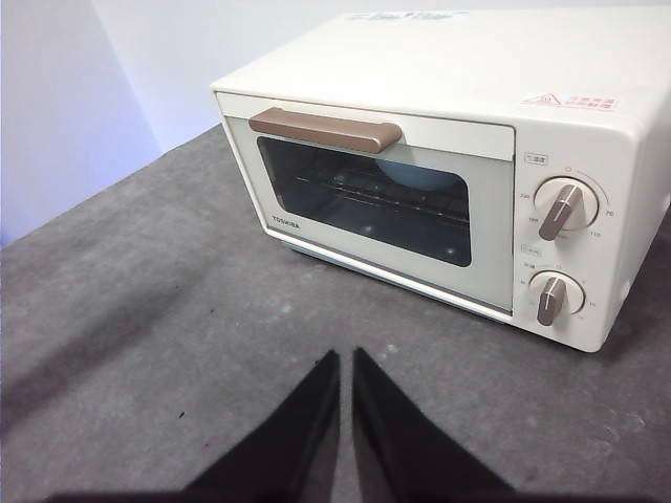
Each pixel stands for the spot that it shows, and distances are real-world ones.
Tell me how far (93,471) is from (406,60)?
414 millimetres

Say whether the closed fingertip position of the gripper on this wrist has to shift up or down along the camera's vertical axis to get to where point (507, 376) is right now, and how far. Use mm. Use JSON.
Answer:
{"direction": "down", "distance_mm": 70}

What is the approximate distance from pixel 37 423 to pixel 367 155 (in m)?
0.38

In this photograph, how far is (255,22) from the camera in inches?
34.66

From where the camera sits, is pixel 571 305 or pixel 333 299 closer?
pixel 571 305

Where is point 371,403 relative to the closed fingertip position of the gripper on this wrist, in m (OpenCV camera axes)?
(0.004, 0.000, -0.032)

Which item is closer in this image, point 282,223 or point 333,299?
point 333,299

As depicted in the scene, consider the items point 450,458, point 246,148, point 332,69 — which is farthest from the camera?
point 246,148

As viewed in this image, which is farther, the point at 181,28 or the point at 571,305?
the point at 181,28

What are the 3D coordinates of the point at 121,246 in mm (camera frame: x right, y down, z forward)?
(-301, -4, 642)

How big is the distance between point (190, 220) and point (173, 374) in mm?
275

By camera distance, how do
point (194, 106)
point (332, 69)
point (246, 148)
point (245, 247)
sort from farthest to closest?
1. point (194, 106)
2. point (245, 247)
3. point (246, 148)
4. point (332, 69)

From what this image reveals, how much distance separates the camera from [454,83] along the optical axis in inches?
12.78

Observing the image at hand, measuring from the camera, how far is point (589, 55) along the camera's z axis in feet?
1.04

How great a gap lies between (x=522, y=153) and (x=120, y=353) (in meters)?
0.42

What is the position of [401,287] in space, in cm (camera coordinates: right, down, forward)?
(5.6, 3.7, 46.6)

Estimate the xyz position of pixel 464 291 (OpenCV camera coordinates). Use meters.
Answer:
(0.102, 0.035, 0.398)

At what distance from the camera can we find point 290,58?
0.45 m

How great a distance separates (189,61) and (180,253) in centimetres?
61.2

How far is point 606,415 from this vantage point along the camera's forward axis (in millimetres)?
335

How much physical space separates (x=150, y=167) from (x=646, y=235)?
75.1 cm

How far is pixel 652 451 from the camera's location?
0.31 m

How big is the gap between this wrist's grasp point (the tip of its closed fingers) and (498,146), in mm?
212

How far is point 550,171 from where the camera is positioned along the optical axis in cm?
27.6

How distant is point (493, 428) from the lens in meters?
0.34

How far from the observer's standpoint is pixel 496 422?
0.35 m

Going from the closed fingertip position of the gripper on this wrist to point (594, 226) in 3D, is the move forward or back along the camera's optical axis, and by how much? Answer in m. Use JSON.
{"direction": "forward", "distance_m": 0.158}
